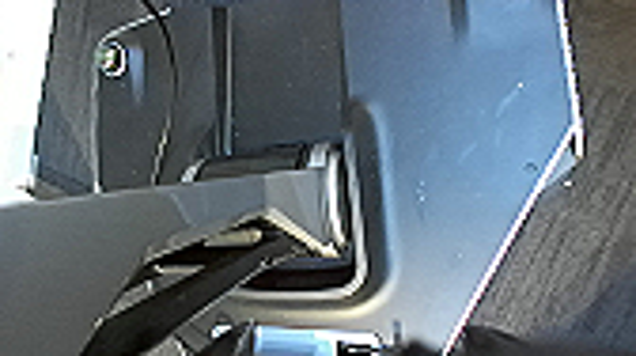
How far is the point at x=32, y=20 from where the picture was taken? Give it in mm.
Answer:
867 mm
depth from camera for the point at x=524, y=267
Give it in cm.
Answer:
62.2 cm
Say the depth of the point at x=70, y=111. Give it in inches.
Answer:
35.2 in
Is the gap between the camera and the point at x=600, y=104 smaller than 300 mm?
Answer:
no
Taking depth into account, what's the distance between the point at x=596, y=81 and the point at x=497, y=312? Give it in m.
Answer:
0.448 m
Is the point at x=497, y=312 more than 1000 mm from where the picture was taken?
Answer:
no
